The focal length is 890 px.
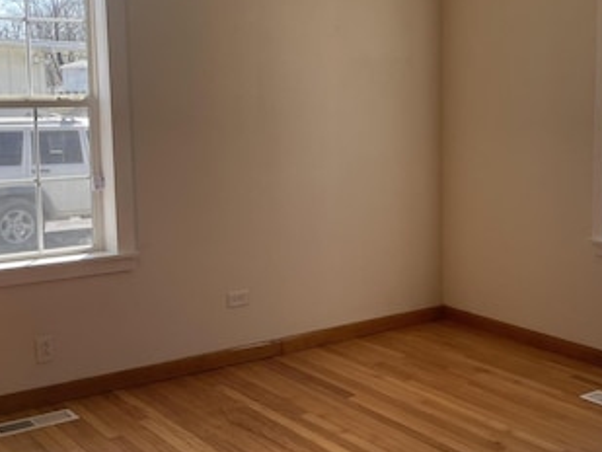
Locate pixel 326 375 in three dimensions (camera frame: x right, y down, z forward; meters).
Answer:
(0.13, 0.75, 4.54)

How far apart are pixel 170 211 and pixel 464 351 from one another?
1743mm

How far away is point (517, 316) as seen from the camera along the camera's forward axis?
195 inches

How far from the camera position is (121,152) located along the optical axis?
4.27m

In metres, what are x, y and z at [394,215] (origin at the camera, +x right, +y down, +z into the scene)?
(0.55, -0.06, 5.22)

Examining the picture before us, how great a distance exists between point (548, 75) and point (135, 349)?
2.51m

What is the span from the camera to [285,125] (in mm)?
4732

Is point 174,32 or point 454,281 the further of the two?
point 454,281

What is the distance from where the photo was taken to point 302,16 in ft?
15.4

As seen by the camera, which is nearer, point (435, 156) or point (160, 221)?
point (160, 221)

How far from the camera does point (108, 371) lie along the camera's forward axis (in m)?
4.39

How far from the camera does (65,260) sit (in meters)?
4.23

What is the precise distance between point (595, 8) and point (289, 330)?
2.33m

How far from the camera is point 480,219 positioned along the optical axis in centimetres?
512

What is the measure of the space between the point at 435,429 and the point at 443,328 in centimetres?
158

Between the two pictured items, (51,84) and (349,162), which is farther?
(349,162)

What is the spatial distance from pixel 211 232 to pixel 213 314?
0.43 m

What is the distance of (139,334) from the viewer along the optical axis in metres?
4.46

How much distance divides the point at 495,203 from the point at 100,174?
7.07ft

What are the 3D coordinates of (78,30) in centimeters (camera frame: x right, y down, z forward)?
(-101, -90, 421)

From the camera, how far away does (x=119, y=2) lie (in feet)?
13.7
